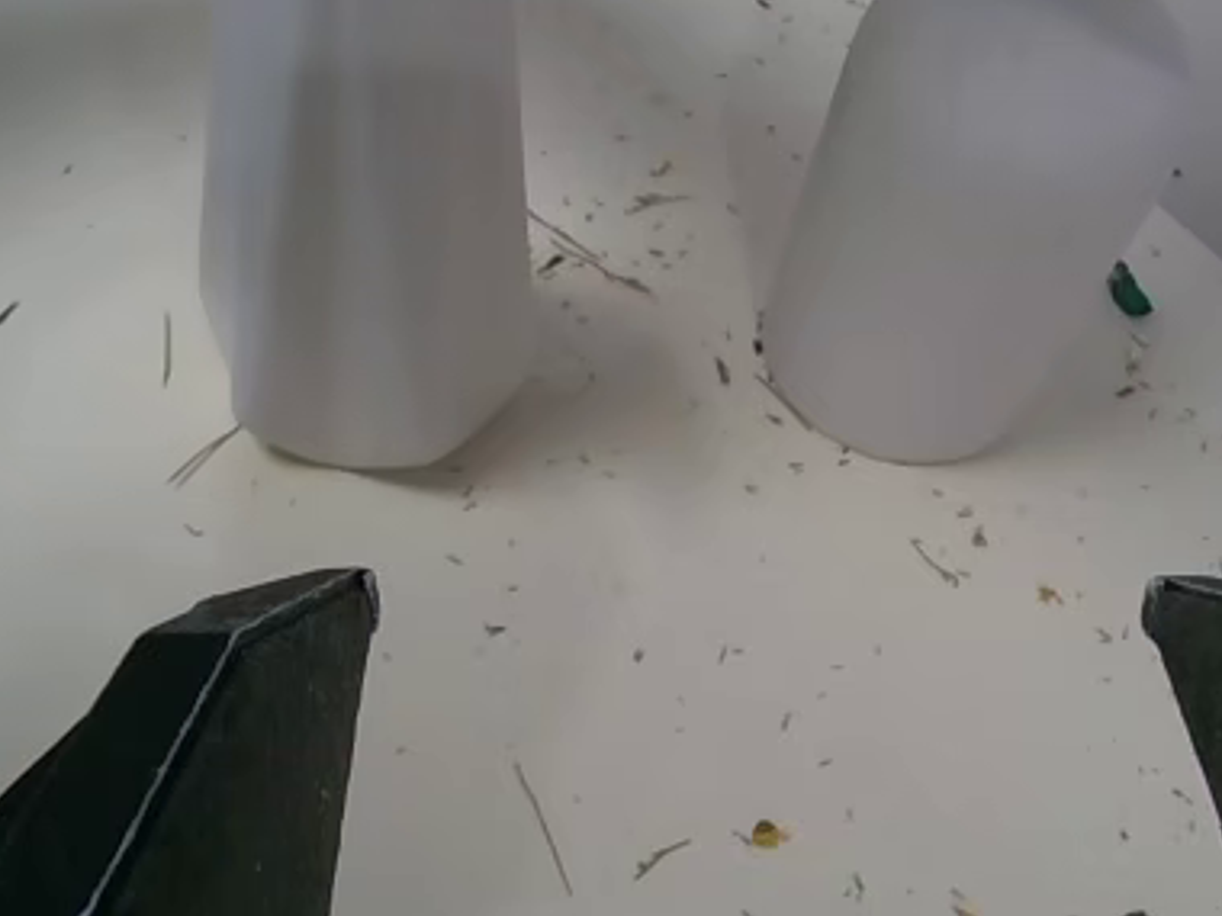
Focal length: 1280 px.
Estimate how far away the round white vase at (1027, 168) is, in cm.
28.2
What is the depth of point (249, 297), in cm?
26.6
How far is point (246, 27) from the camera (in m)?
0.22
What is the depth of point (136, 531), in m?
0.28
